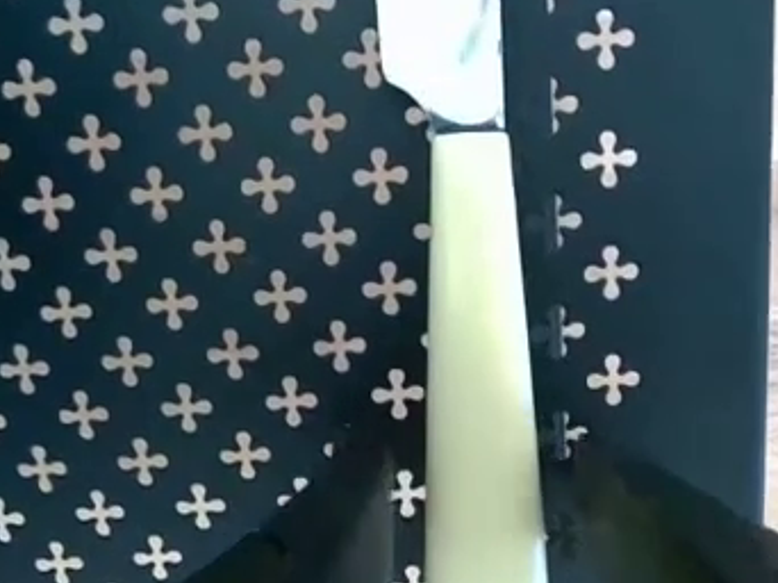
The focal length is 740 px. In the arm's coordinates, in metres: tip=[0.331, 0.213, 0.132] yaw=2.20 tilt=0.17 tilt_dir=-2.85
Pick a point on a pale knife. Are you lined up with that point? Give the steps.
Pale knife: pixel (472, 301)
Spot straight below the gripper: (478, 459)
Error right in the picture ≈ -0.002 m
Error up in the picture ≈ 0.025 m
Picture right, in the arm's axes = (cos(yaw), sin(yaw)) = (cos(2.20), sin(2.20)) = (-0.589, 0.808)
Picture up, in the arm's axes = (-sin(yaw), cos(yaw)) = (-0.808, -0.589)
Move = error right × picture right + error up × picture up = -0.002 × (-0.589, 0.808) + 0.025 × (-0.808, -0.589) = (-0.019, -0.016) m
New position = tip + move = (0.331, 0.213) + (-0.019, -0.016) = (0.312, 0.197) m
Length of the move = √((-0.019)² + (-0.016)²) = 0.025 m
Lined up (within 0.02 m)? 0.025 ≥ 0.02, so no
